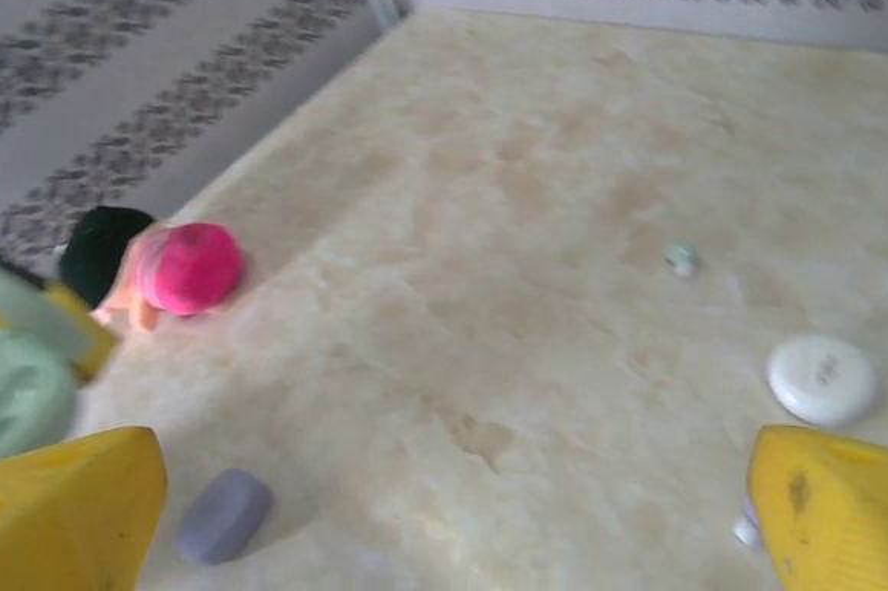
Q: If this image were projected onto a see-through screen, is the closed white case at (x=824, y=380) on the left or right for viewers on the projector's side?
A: right
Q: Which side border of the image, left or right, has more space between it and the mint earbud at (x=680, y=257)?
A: left
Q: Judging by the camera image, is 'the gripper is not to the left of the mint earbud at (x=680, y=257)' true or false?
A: false
